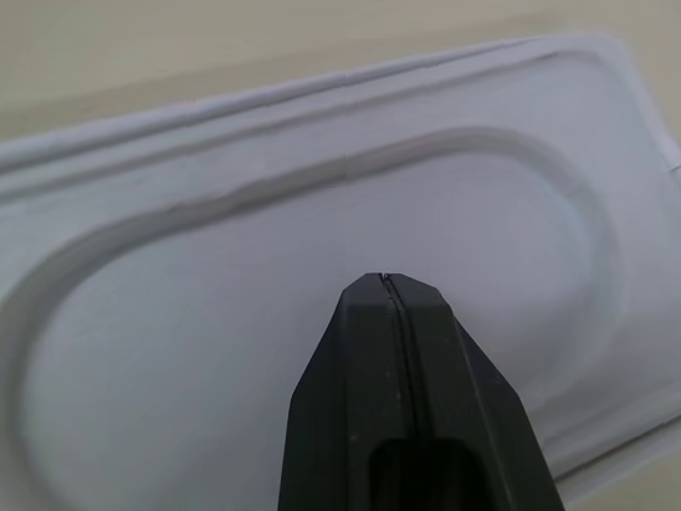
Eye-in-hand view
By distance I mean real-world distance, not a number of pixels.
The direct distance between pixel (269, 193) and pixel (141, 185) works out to 1 inch.
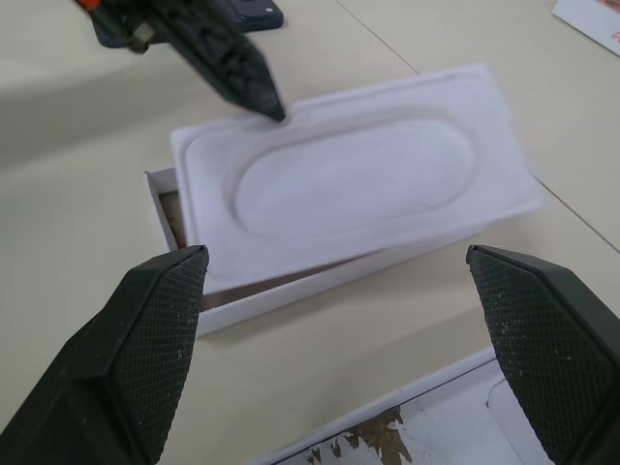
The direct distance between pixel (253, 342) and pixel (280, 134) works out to 4 inches.
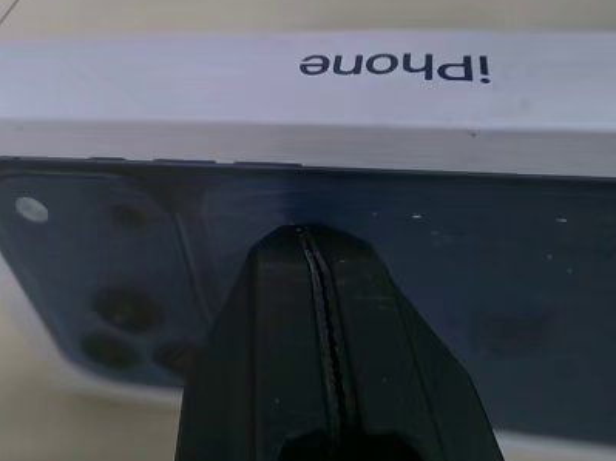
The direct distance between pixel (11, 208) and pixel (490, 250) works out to 3 inches.
